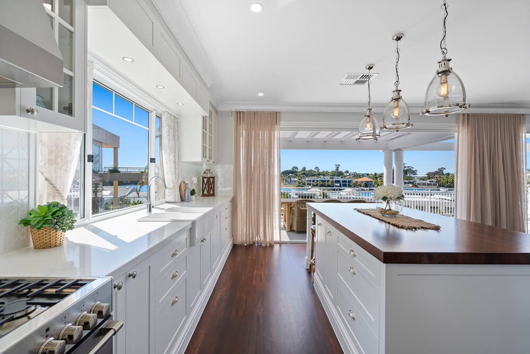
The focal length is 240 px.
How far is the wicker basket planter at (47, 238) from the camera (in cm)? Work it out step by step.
Opposite edges: (30, 237), (64, 237)
Real size ≈ 17.1 cm
Apparent size = 64 − 30 = 34 px
Distance = focal length × real size / apparent size = 240 × 17.1 / 34 = 120.7 cm
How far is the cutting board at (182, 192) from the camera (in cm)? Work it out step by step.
Opposite edges: (183, 180), (182, 201)
Real size ≈ 30.1 cm
Apparent size = √((183 − 182)² + (201 − 180)²) = 21 px
Distance = focal length × real size / apparent size = 240 × 30.1 / 21 = 344.0 cm
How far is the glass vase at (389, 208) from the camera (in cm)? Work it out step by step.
Opposite edges: (376, 205), (400, 205)
Real size ≈ 23.5 cm
Apparent size = 400 − 376 = 24 px
Distance = focal length × real size / apparent size = 240 × 23.5 / 24 = 235.0 cm
